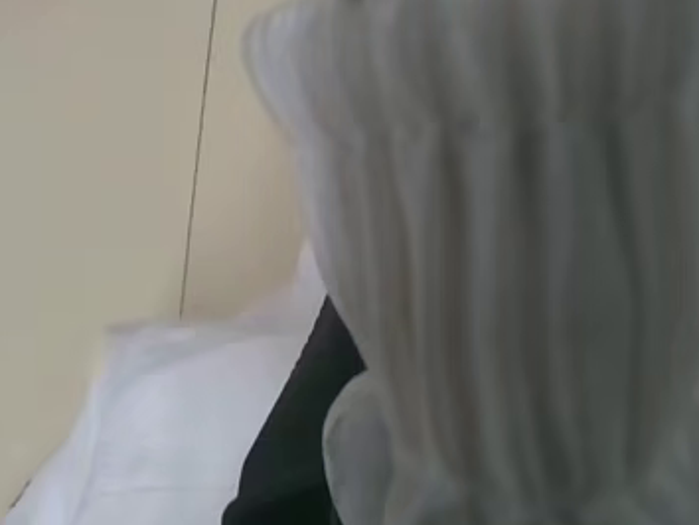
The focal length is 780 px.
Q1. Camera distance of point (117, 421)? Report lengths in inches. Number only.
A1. 9.5

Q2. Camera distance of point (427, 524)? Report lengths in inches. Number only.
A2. 2.5

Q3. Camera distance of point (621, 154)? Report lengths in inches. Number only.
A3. 2.4

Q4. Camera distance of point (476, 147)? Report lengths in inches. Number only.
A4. 2.4

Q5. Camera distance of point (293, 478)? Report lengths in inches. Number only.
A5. 2.7

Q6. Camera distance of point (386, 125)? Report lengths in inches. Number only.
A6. 2.6

